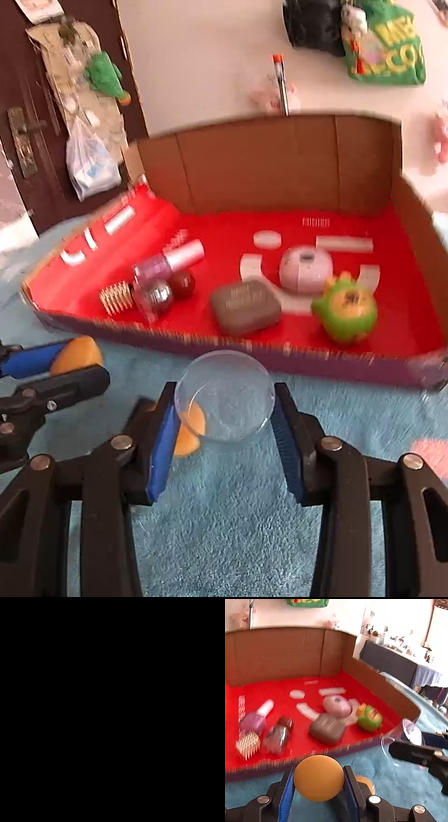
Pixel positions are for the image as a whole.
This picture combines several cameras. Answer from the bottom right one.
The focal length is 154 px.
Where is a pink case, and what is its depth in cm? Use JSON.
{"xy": [336, 705], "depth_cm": 26.0}
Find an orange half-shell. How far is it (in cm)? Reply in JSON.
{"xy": [318, 777], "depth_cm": 10.4}
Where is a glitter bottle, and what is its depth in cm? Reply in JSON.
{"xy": [278, 738], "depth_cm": 18.6}
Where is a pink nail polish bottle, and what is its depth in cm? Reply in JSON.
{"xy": [257, 719], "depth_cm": 21.0}
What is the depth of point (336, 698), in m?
0.276
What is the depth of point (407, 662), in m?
0.993
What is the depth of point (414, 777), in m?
0.194
